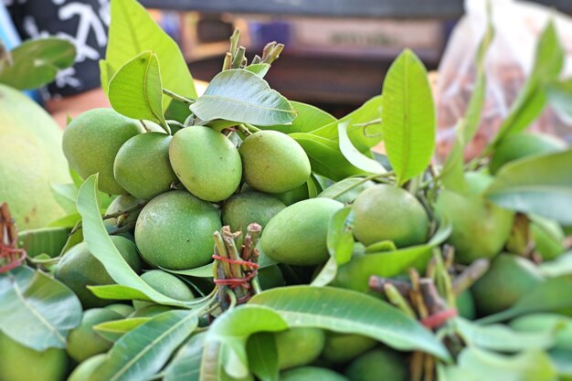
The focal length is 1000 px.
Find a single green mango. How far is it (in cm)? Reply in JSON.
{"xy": [92, 269], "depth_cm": 76.5}
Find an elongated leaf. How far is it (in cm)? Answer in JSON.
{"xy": [351, 315], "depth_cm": 62.5}
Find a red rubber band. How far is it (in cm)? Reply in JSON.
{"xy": [439, 318], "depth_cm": 60.2}
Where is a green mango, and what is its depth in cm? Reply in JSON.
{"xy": [474, 221], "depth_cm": 63.4}
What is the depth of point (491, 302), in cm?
62.9
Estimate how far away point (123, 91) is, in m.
0.75
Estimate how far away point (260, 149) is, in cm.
76.8
